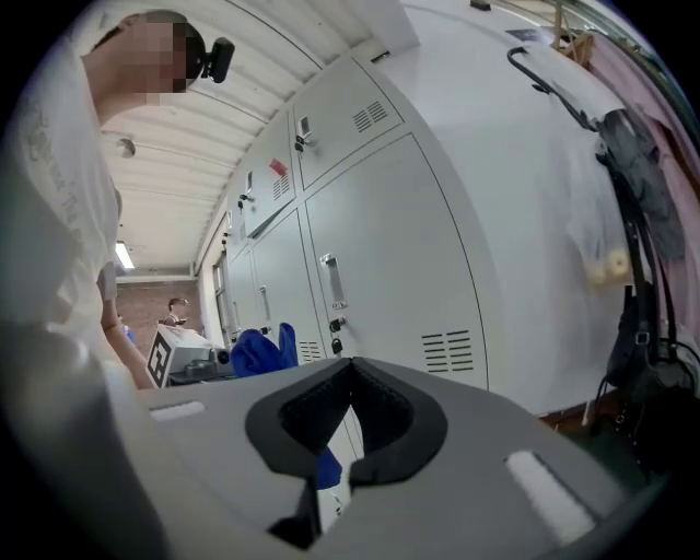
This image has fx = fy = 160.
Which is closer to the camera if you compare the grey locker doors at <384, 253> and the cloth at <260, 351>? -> The closer one is the cloth.
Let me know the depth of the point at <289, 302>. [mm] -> 405 mm or so.
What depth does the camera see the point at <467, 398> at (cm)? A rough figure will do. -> Somewhere near 5 cm.
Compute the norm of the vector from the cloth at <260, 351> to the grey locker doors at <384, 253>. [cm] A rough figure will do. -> Estimated: 21 cm.
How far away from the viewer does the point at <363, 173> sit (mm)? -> It's about 271 mm away.
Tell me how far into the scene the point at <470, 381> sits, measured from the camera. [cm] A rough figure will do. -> Around 18 cm.
